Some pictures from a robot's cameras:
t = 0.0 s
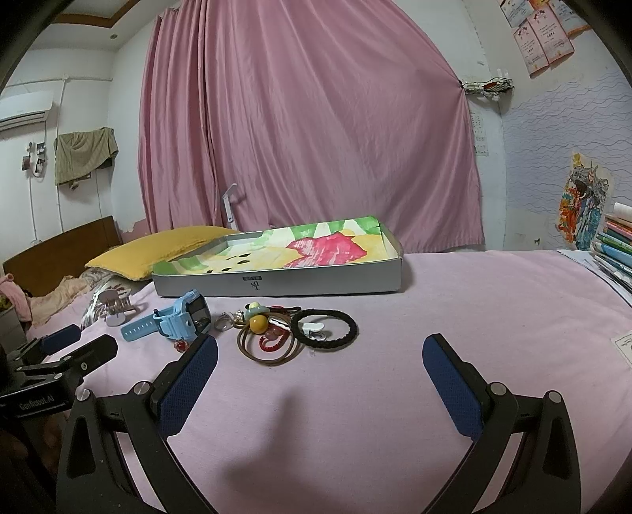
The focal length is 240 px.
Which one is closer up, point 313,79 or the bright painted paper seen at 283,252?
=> bright painted paper seen at 283,252
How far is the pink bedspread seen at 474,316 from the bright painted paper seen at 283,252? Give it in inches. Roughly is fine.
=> 13
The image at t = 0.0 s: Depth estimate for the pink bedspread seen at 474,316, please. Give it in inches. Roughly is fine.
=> 8
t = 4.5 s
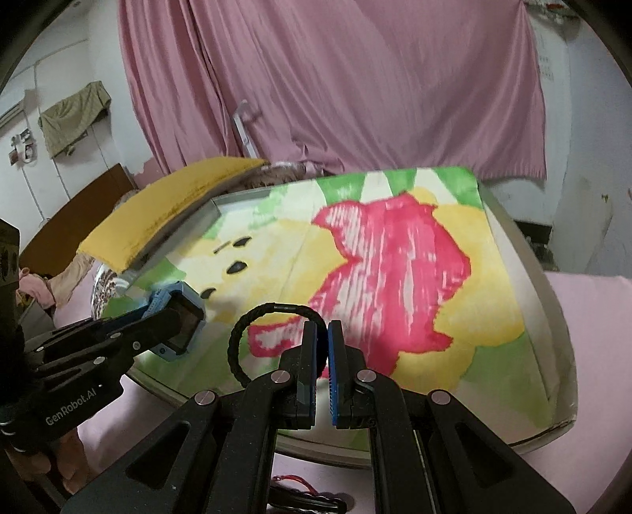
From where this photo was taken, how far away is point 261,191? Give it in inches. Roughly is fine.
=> 12
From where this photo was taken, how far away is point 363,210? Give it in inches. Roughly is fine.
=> 10
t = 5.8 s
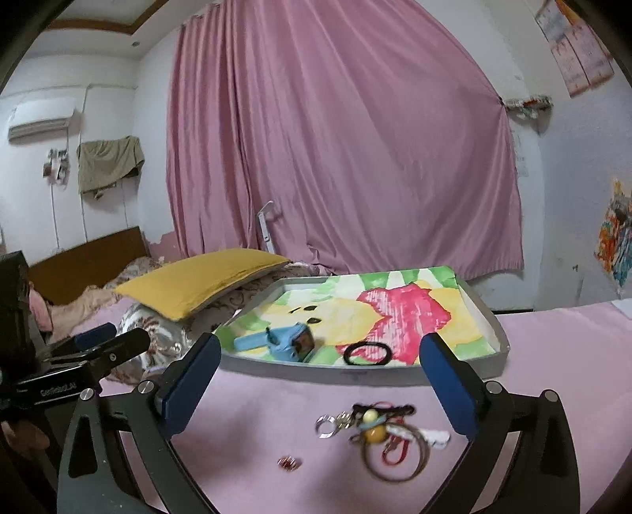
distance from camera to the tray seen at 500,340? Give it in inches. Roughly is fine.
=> 8
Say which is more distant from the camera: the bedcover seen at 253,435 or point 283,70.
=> point 283,70
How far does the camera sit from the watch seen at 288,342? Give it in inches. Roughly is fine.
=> 10
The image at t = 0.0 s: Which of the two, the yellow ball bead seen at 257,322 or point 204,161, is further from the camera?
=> point 204,161
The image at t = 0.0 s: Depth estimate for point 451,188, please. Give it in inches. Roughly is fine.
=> 45
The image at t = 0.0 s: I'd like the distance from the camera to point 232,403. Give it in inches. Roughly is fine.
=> 5
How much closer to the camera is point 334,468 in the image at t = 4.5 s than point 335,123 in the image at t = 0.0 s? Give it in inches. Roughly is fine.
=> 42
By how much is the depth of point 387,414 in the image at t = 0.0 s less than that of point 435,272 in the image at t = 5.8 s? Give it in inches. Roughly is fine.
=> 11
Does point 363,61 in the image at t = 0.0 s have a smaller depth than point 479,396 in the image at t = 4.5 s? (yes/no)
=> No
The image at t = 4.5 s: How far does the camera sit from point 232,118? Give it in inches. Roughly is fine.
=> 44
